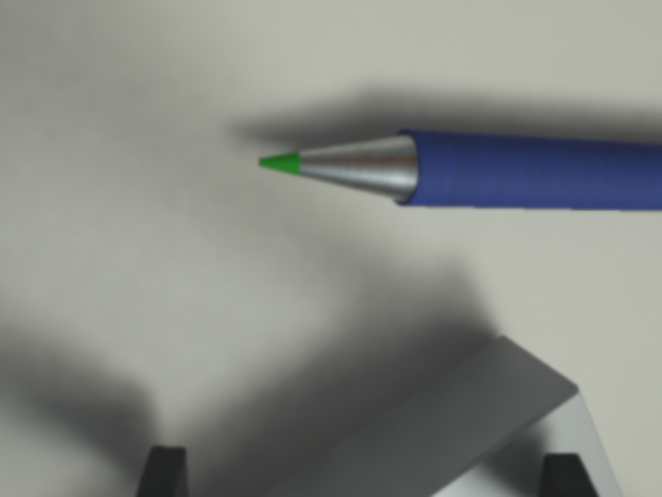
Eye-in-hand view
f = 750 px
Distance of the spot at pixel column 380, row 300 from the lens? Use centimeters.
Around 15.1 centimeters.
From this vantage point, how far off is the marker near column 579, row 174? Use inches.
Approximately 5.6 inches.
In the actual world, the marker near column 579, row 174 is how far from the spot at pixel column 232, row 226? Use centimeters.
Close to 6.6 centimeters.
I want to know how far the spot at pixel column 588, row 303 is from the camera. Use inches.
About 6.7 inches from the camera.
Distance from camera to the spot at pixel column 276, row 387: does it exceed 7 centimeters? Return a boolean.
True
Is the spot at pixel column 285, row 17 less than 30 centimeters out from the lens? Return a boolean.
True
